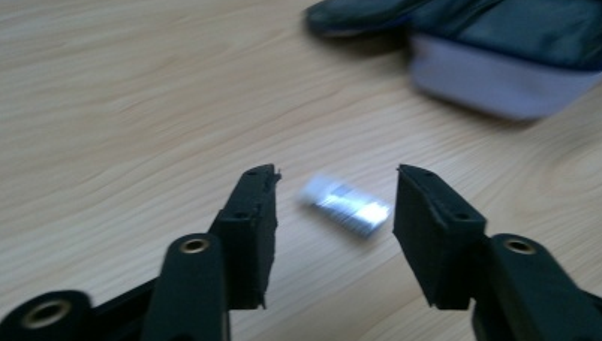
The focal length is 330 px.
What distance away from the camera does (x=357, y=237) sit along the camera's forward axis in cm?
16.2

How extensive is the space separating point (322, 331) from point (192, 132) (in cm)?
13.8

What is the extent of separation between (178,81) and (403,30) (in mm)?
193

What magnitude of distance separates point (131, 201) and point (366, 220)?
123 millimetres

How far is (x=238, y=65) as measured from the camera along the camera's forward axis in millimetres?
250

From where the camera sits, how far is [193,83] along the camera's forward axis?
23.5 cm

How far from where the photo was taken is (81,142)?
0.651ft

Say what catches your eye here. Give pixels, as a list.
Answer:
- case [505,44]

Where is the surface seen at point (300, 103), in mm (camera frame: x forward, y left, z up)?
(223, 0, 46)

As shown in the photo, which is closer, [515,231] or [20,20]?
[515,231]

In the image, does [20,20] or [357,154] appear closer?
[357,154]

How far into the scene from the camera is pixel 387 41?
10.74 inches

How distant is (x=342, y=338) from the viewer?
0.437 feet

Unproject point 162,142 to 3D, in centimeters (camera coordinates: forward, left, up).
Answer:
(19.9, 8.4, 1.7)

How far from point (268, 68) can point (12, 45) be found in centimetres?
20.9

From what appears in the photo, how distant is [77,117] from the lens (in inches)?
8.34

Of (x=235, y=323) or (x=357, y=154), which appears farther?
(x=357, y=154)

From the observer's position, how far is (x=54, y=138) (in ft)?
0.657
